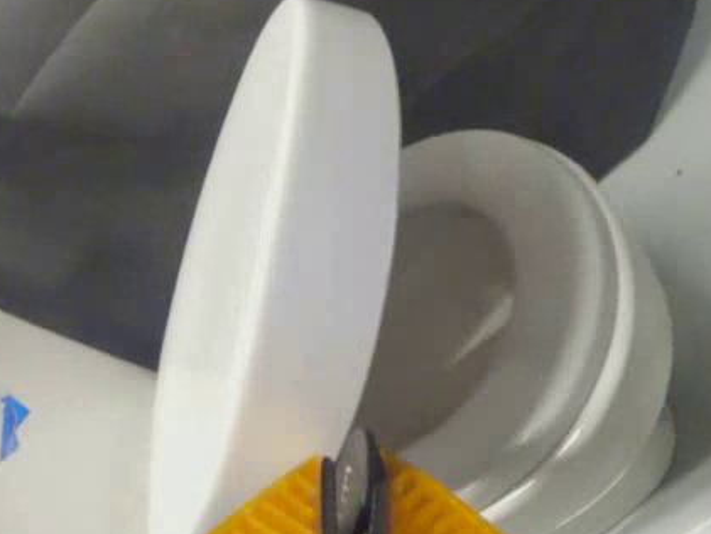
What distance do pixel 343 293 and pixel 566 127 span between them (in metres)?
0.62

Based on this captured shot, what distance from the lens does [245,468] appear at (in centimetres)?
13.3

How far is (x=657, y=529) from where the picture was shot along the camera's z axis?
16.12 inches

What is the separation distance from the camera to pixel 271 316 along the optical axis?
127 millimetres

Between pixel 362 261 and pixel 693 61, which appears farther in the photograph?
pixel 693 61

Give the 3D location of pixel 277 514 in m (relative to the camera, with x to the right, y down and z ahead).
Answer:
(-0.017, 0.064, 0.112)

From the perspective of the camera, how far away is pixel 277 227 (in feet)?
0.42

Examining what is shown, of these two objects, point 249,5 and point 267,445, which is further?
point 249,5

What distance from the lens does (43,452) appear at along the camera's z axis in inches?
15.98

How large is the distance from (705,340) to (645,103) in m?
0.38

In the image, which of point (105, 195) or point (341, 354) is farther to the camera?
point (105, 195)

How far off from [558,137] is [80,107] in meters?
0.57

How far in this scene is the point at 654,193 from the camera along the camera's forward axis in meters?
0.59

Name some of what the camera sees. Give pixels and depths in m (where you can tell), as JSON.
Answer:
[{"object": "toilet lid", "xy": [276, 281], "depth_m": 0.127}, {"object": "bowl", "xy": [597, 468]}]

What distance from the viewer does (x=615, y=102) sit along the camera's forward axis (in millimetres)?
632

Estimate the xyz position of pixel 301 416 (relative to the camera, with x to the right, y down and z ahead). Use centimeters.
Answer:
(-1.3, 4.3, 13.3)

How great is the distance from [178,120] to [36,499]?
1.518 feet

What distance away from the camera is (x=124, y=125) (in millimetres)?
565
